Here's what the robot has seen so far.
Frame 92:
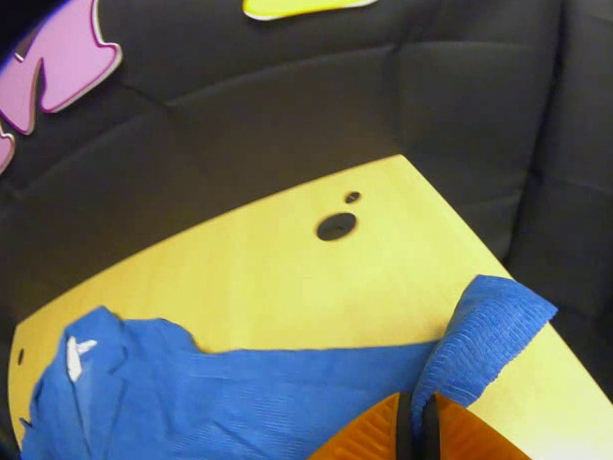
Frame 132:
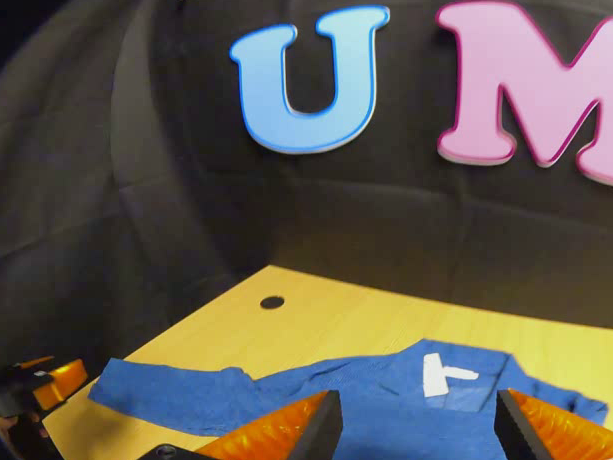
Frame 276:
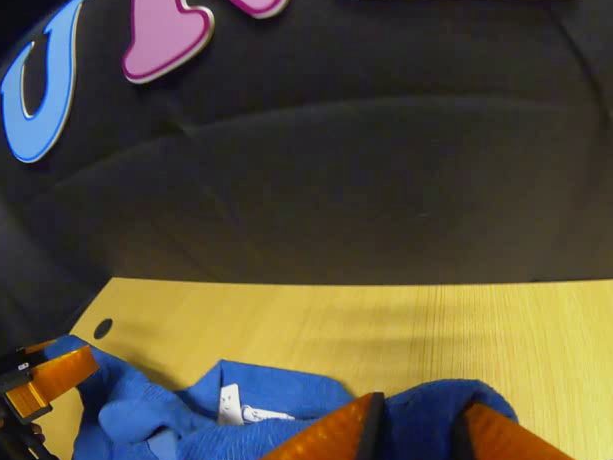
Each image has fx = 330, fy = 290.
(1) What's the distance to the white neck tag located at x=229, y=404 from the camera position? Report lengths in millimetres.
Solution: The distance between the lens and the white neck tag located at x=229, y=404 is 258 mm.
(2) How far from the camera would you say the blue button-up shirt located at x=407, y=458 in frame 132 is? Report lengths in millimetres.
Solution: The distance from the camera to the blue button-up shirt located at x=407, y=458 in frame 132 is 247 mm.
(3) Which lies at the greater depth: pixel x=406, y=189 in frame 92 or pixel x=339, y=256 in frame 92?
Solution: Of pixel x=406, y=189 in frame 92 and pixel x=339, y=256 in frame 92, the camera is farther from pixel x=406, y=189 in frame 92.
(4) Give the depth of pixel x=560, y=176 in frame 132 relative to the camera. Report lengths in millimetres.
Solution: The z-distance from the camera to pixel x=560, y=176 in frame 132 is 343 mm.
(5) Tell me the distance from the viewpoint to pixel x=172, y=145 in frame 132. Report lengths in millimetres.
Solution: From where the picture was taken, pixel x=172, y=145 in frame 132 is about 744 mm away.
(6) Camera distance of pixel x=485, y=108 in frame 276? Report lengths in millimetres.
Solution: The distance from the camera to pixel x=485, y=108 in frame 276 is 176 mm.
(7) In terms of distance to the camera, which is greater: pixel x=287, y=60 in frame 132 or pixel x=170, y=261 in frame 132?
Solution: Given pixel x=287, y=60 in frame 132 and pixel x=170, y=261 in frame 132, the farther one from the lens is pixel x=170, y=261 in frame 132.
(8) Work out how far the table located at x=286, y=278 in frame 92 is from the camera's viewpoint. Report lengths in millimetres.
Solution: The distance from the camera to the table located at x=286, y=278 in frame 92 is 347 mm.
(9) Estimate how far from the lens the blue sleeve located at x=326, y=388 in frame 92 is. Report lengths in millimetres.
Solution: The blue sleeve located at x=326, y=388 in frame 92 appears at a camera distance of 219 mm.
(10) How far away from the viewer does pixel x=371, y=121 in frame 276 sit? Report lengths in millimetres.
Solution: Measured from the camera, pixel x=371, y=121 in frame 276 is 215 mm away.
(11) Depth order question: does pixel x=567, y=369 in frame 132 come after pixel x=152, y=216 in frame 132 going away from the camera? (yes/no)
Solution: No
